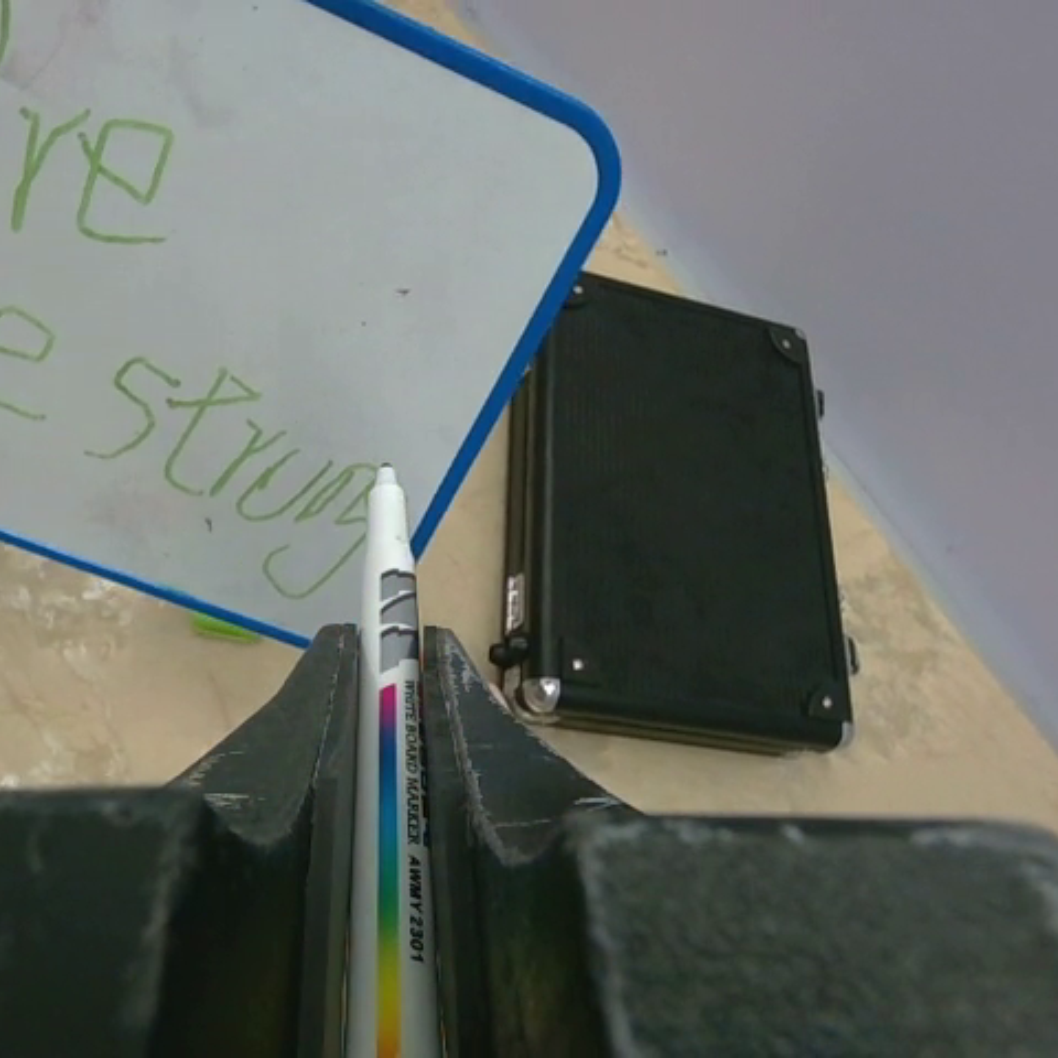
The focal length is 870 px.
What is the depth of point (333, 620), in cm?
31.4
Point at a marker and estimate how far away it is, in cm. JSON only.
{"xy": [391, 1023], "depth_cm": 8.7}
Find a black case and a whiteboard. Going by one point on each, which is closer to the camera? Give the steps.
Black case: pixel (671, 549), depth ≈ 51.3 cm
Whiteboard: pixel (98, 281), depth ≈ 24.8 cm
Depths: 24.8 < 51.3
Closer: whiteboard
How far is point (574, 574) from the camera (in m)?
0.489
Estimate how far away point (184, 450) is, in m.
0.279
